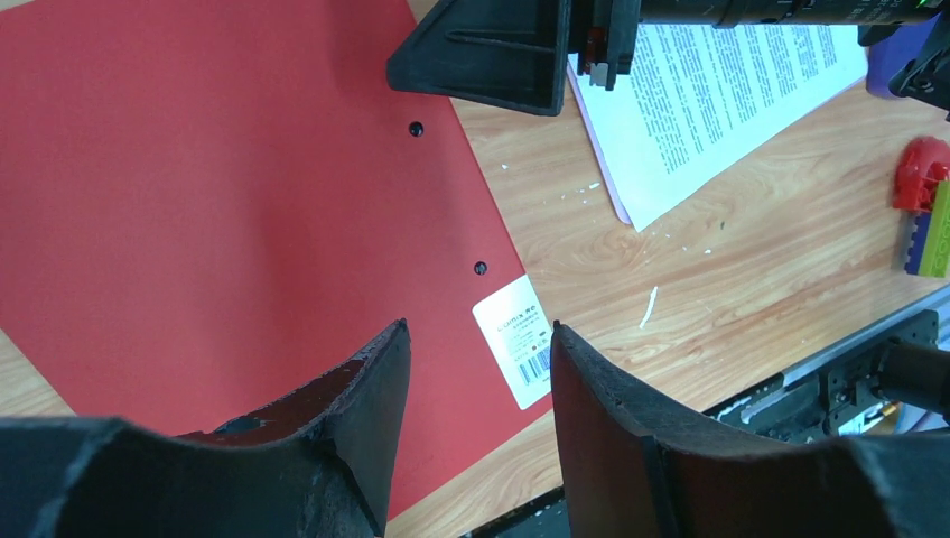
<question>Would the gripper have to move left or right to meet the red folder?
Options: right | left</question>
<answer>left</answer>
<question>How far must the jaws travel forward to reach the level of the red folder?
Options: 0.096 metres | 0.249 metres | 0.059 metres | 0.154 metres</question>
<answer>0.096 metres</answer>
